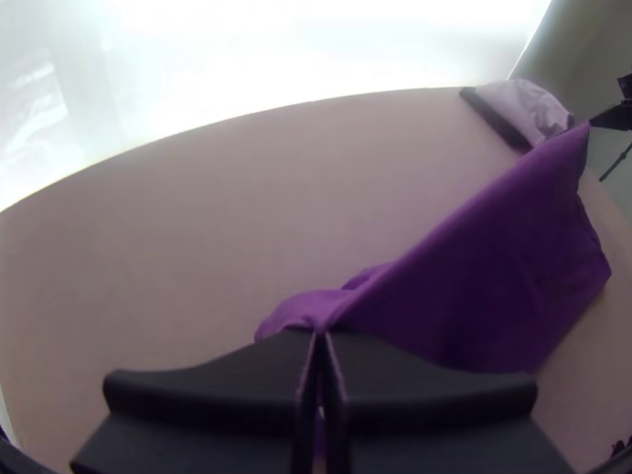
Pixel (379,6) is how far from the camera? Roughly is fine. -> 49 cm, roughly.
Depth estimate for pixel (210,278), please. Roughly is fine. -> 28 cm from the camera.
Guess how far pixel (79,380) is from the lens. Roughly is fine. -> The depth is 20 cm.
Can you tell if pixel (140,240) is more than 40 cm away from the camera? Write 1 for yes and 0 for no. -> 0
